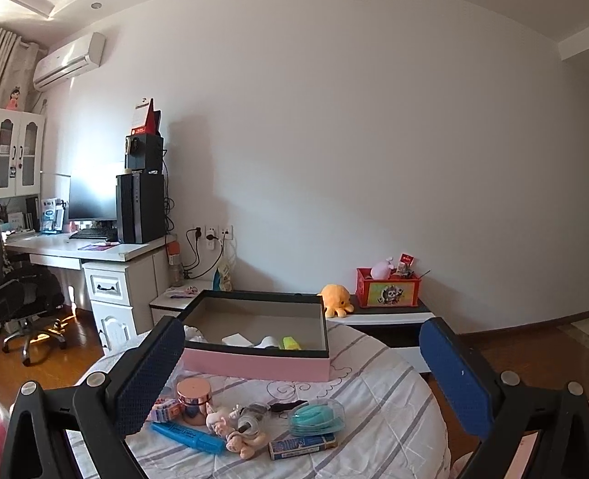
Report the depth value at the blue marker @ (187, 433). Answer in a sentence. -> The photo places the blue marker @ (187, 433) at a depth of 0.9 ft.
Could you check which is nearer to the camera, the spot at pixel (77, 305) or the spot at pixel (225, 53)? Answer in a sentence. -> Between the spot at pixel (225, 53) and the spot at pixel (77, 305), the nearer to the camera turns out to be the spot at pixel (225, 53).
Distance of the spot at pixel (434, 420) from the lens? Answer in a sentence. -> The estimated depth of the spot at pixel (434, 420) from the camera is 0.9 ft.
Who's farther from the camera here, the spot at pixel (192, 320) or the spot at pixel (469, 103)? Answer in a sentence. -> Between the spot at pixel (469, 103) and the spot at pixel (192, 320), the one that lies farther from the camera is the spot at pixel (469, 103).
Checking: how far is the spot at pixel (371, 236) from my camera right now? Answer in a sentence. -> The range from the camera to the spot at pixel (371, 236) is 5.2 ft.
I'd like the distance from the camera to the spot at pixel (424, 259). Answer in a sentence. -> The spot at pixel (424, 259) appears at a camera distance of 5.2 ft.
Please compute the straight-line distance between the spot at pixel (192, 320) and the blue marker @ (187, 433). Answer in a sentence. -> The spot at pixel (192, 320) and the blue marker @ (187, 433) sit about 1.0 ft from each other.
